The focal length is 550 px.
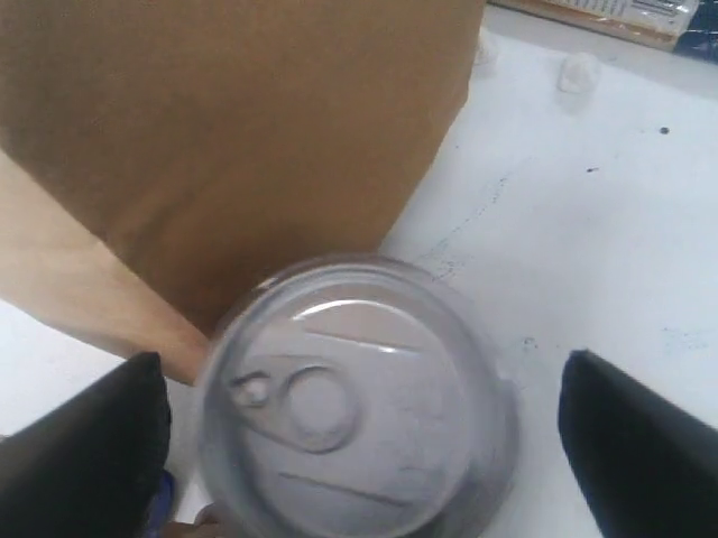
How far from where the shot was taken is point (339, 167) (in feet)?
0.589

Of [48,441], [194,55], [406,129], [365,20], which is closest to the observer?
[48,441]

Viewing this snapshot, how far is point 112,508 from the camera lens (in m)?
0.095

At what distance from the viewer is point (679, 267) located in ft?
0.808

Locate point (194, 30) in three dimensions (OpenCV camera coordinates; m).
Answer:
(-0.030, -0.040, 0.103)

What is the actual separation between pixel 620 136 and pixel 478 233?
89 mm

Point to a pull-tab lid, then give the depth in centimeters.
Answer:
(353, 405), 12.3 centimeters

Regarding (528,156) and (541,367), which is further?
(528,156)

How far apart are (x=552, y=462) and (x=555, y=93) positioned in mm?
187

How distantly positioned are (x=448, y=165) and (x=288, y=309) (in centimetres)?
18.0

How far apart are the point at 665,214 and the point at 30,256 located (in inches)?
10.01

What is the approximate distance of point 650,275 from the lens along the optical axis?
0.247 m

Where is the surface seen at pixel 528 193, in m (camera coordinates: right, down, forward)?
(0.085, -0.025, 0.275)

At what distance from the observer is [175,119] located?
0.369ft

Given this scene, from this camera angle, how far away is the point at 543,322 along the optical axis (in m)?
0.246

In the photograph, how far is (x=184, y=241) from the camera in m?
0.138

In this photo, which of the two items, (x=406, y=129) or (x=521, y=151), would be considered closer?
(x=406, y=129)

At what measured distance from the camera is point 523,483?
21.9cm
